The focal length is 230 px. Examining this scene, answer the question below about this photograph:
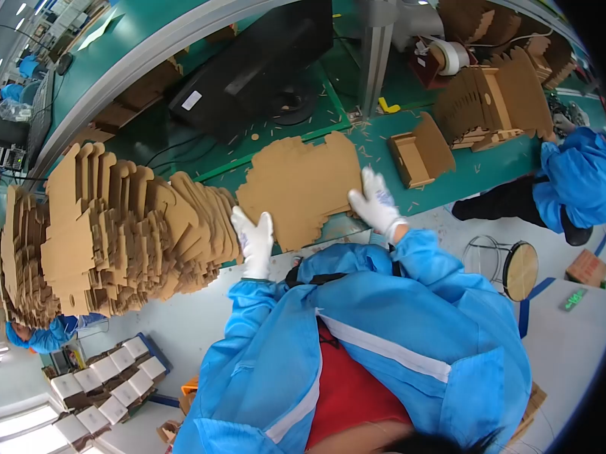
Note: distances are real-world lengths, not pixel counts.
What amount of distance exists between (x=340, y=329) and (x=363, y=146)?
54.3cm

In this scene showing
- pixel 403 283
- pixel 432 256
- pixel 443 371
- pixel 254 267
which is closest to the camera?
pixel 443 371

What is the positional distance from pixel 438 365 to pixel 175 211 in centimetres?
48.8

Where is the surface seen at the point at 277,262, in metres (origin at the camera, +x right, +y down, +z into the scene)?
(-0.160, 0.222, 1.450)

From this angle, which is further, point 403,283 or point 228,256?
point 228,256

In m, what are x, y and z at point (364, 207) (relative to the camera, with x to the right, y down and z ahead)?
(0.125, -0.038, 0.461)

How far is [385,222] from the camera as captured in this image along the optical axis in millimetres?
437

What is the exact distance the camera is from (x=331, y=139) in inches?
20.79

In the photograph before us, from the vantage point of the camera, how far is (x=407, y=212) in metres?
0.604

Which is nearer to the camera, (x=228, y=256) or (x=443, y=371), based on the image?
(x=443, y=371)

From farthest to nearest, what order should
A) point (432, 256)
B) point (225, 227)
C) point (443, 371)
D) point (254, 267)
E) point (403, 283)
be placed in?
point (225, 227), point (254, 267), point (432, 256), point (403, 283), point (443, 371)

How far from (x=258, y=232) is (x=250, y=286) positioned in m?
0.112

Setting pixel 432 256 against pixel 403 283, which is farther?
pixel 432 256

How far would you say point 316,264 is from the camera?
0.482m

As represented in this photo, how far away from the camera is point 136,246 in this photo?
0.297m

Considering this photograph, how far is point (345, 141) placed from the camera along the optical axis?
0.543 meters

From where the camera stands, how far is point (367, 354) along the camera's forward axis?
18.0 cm

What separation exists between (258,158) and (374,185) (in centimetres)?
28.2

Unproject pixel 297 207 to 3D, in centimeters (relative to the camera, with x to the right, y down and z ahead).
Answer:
(-1.2, -4.5, 53.2)

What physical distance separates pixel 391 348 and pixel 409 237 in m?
0.262

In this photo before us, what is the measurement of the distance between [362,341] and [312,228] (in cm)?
36.0

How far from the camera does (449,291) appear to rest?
0.939 ft

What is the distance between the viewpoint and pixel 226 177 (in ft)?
2.285
